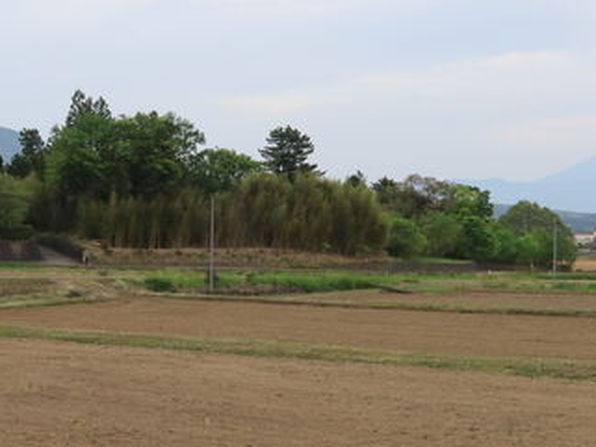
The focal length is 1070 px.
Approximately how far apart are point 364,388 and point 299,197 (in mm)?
64214

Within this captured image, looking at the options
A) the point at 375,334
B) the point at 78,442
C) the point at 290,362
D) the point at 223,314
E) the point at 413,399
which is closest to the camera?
the point at 78,442

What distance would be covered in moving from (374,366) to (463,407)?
4591 mm

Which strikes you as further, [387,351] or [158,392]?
[387,351]

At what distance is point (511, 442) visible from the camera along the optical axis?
10755mm

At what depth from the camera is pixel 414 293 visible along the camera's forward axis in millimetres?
48522

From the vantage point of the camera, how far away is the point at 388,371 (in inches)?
657

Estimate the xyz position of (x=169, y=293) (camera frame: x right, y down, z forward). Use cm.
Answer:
(-517, 285, 4281)

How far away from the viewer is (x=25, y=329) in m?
22.6

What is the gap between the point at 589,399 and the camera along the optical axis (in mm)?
13882

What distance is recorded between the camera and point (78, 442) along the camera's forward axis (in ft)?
34.6

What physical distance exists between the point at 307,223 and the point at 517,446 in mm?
67479

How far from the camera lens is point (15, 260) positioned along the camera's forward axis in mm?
67482

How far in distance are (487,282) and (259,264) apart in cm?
2074

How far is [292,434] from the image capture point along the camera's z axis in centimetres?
1111

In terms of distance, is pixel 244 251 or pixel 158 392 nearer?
pixel 158 392

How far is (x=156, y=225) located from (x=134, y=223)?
1.58m

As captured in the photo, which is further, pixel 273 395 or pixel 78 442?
pixel 273 395

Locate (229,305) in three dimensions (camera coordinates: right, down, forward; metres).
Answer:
(-2.45, 2.90, 37.86)

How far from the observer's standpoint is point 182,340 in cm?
2058

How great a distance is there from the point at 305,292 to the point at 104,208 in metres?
32.0

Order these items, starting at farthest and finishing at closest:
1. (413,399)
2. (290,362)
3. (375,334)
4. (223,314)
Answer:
(223,314) > (375,334) > (290,362) > (413,399)

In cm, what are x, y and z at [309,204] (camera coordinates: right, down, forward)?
(81, -137, 7880)
